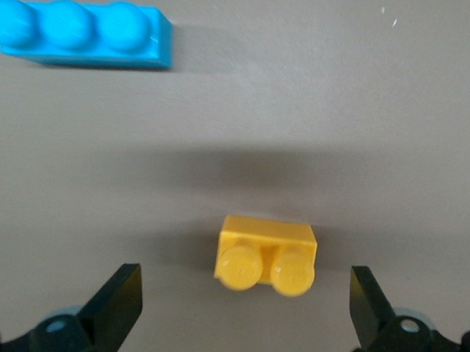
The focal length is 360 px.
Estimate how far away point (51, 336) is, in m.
0.10
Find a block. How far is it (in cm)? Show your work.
Location: (265, 251)
Edges: (218, 250), (314, 262)
Apparent size = √((314 − 218)² + (262 − 250)²) = 97 px
Real size ≈ 6.2 cm
Depth = focal length × real size / apparent size = 360 × 6.2 / 97 = 23.0 cm
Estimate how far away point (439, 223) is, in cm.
27.4
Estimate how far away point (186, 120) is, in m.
0.26
